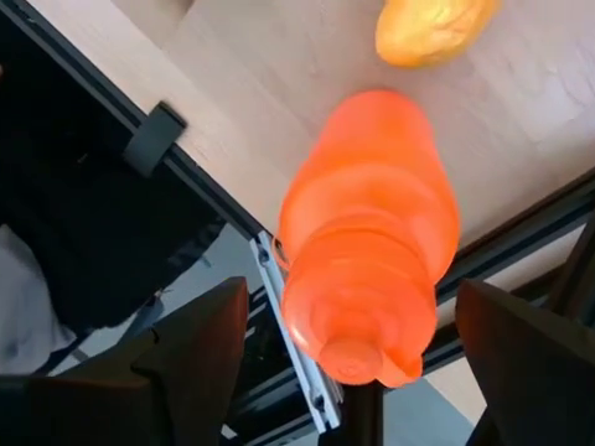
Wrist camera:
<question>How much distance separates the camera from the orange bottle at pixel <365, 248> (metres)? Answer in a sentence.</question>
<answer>The distance from the camera to the orange bottle at pixel <365, 248> is 0.114 m.</answer>
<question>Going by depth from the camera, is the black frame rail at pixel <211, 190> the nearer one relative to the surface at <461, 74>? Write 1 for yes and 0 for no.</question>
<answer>0</answer>
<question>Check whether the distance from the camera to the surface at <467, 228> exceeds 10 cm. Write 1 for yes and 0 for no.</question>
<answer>1</answer>
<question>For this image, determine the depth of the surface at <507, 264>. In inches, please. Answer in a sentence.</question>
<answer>The surface at <507, 264> is at a depth of 10.4 in.</answer>
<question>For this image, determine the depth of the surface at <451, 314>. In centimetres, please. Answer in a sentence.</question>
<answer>The z-distance from the camera to the surface at <451, 314> is 29.5 cm.</answer>
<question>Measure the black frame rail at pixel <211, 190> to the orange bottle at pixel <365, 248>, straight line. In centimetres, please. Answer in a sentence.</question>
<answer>The distance from the black frame rail at pixel <211, 190> to the orange bottle at pixel <365, 248> is 21.7 cm.</answer>
